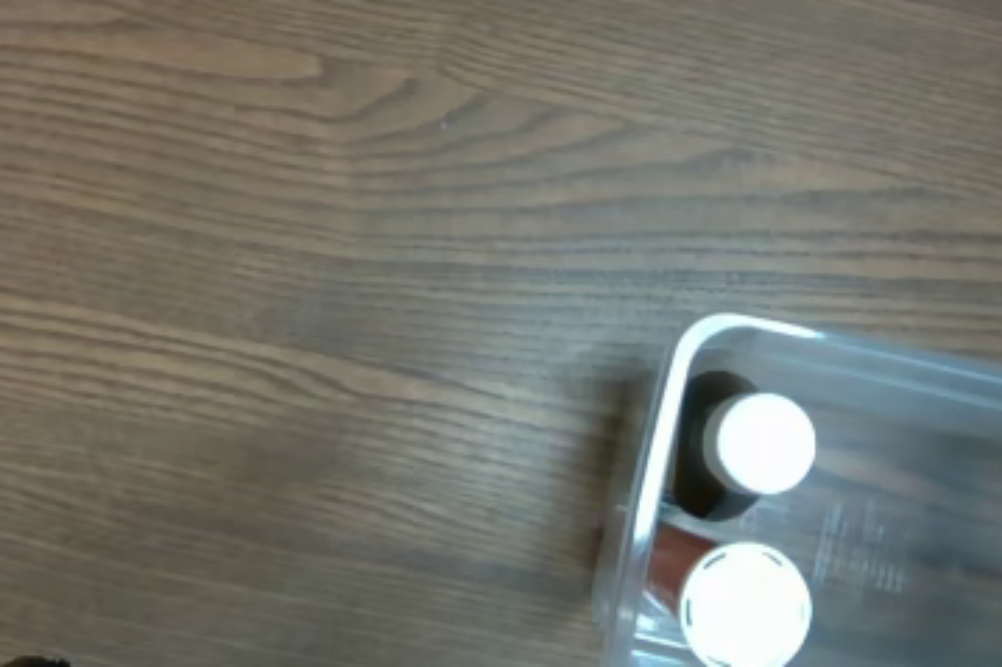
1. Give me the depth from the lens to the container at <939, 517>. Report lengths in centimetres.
38.5 cm
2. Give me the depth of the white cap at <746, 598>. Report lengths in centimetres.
23.3 cm
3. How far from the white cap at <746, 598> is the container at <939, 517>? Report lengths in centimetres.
19.6 cm
